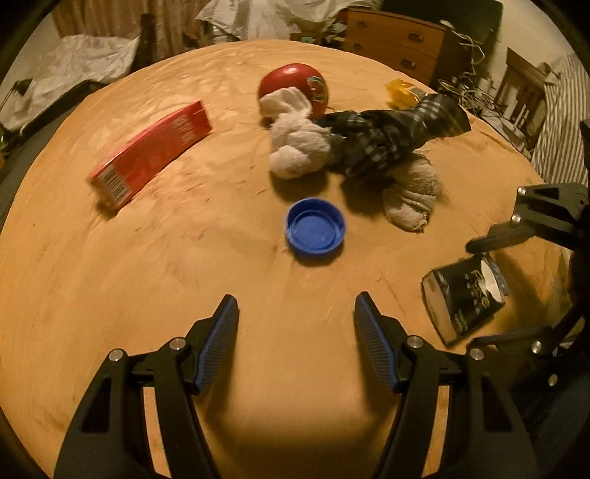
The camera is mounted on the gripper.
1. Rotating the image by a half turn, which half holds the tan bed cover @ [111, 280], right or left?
Right.
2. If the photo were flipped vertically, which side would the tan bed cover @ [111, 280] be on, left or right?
Left.
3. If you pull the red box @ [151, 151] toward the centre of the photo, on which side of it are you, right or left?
Right.
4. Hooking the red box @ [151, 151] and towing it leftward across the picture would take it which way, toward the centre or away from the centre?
Away from the centre.
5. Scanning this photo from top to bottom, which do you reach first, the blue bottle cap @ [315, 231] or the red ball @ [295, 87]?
The red ball.
